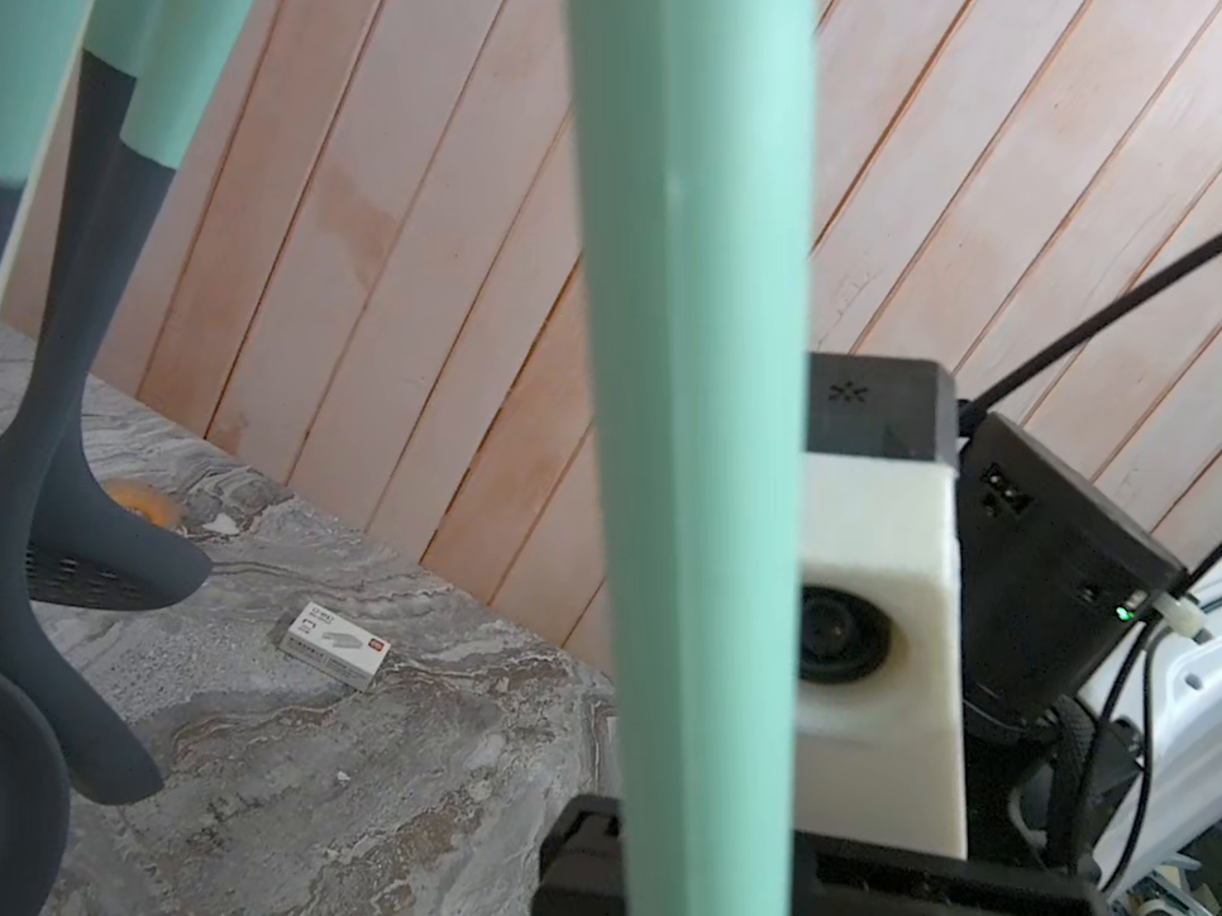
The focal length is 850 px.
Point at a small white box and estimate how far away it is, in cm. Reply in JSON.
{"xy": [330, 643], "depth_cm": 50.4}
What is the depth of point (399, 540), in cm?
69.5
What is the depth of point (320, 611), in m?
0.519
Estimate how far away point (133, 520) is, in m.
0.269
